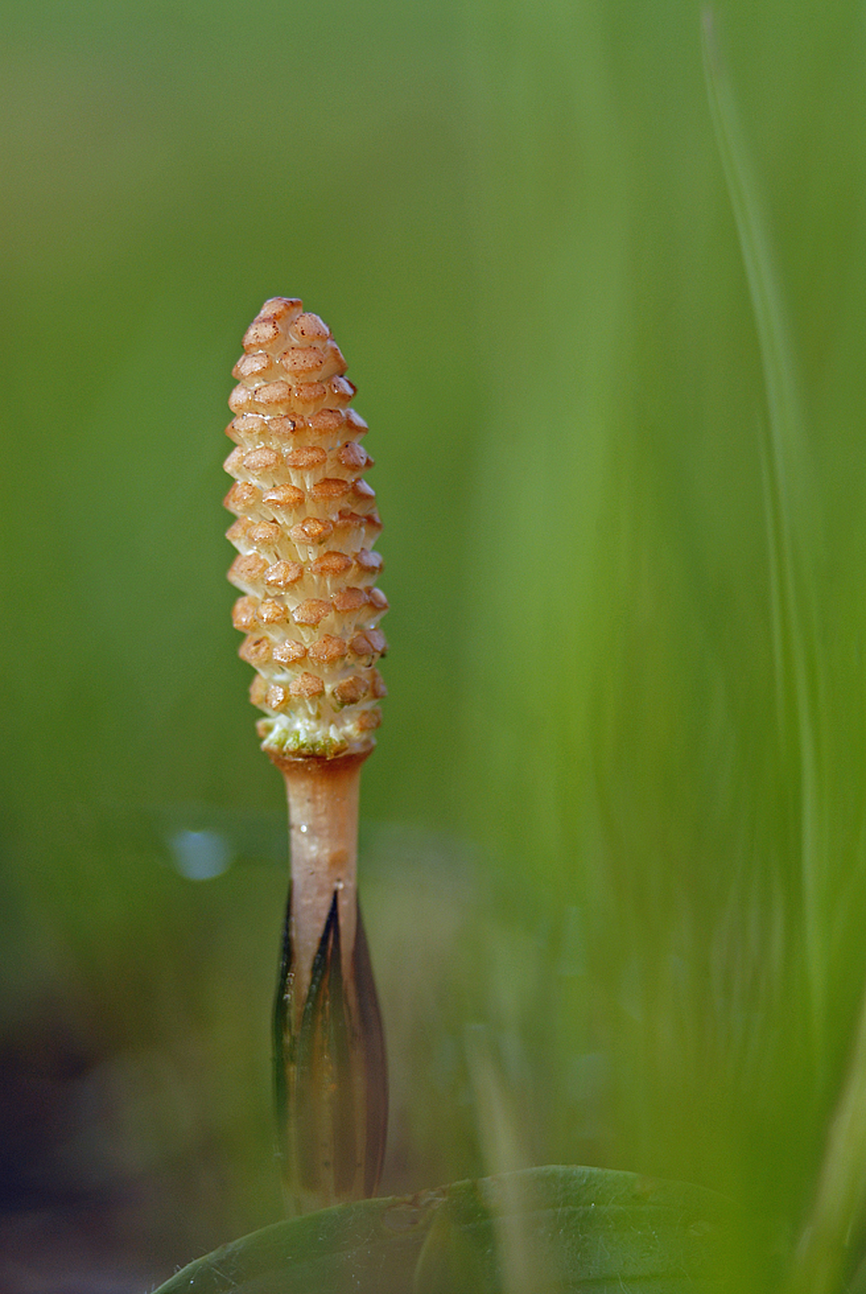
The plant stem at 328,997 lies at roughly 12.2 cm from the camera.
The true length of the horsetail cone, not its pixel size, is 6.2 cm.
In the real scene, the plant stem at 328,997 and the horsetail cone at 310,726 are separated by 1.9 cm, point to point.
